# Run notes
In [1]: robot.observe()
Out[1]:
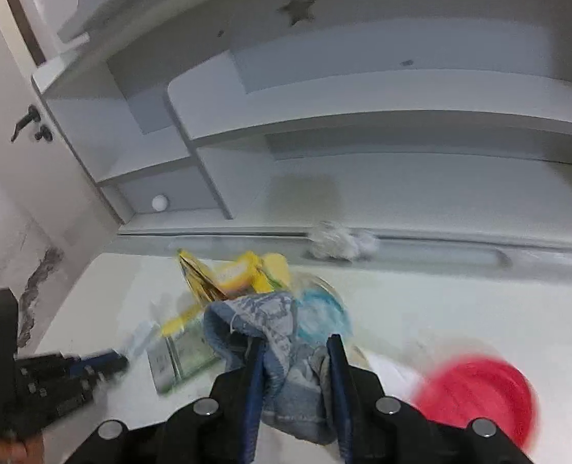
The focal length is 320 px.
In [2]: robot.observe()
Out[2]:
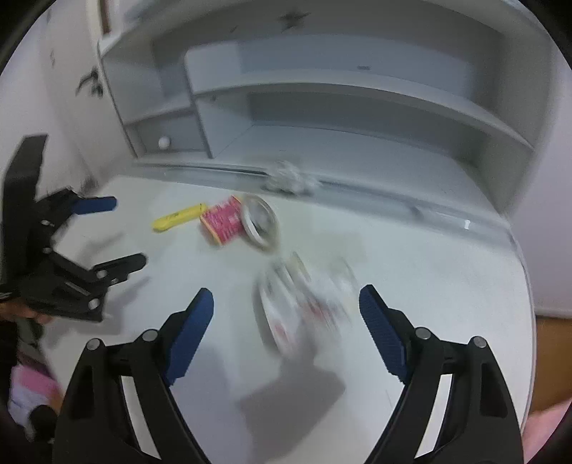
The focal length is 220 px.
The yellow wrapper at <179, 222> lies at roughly 254 millimeters from the camera.
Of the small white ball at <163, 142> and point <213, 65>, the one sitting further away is the small white ball at <163, 142>.
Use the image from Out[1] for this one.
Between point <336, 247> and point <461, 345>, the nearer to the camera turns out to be point <461, 345>.
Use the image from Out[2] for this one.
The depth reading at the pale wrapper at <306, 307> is 169 millimeters.
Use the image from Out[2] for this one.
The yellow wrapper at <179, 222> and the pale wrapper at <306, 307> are 189 millimeters apart.
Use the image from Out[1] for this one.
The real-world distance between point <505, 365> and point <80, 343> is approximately 481 millimeters.
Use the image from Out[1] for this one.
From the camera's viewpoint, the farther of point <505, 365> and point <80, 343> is point <80, 343>.
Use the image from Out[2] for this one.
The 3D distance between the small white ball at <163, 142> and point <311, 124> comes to 302 millimeters.
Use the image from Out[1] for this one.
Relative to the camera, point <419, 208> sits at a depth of 324 millimeters.
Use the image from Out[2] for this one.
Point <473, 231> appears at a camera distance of 192 millimeters.
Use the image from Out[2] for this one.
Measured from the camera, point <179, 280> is 201 millimeters away.
